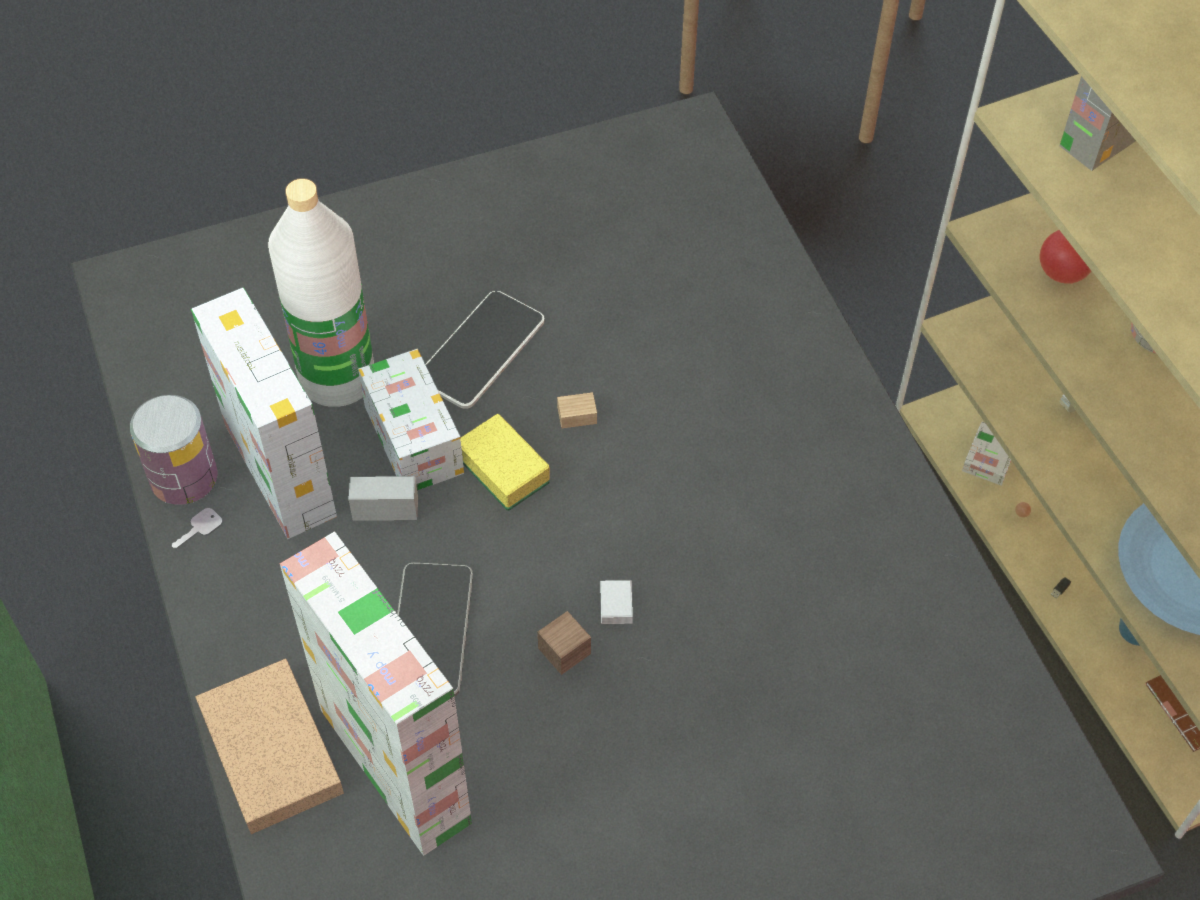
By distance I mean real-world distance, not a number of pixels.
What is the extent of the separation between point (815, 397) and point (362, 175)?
1685 millimetres

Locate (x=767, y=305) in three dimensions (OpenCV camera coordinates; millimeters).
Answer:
(198, -171, 2090)

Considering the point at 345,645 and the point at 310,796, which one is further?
the point at 310,796

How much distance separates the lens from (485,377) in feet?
6.619

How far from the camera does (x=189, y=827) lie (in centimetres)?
270.8

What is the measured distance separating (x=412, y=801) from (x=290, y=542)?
410 mm

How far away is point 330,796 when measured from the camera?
1.731 metres

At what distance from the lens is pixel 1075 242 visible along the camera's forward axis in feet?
7.880

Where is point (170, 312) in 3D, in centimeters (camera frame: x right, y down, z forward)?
(-50.4, -16.1, 207.8)

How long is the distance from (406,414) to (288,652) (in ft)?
0.931

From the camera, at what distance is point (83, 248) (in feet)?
11.012

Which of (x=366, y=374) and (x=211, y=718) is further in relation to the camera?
(x=366, y=374)

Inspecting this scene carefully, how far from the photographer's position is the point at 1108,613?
114.58 inches

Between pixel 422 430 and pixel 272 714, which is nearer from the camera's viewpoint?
pixel 272 714

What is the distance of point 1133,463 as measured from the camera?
248.9cm

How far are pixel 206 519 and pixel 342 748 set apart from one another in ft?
1.035

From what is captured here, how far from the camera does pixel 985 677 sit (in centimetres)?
181.7
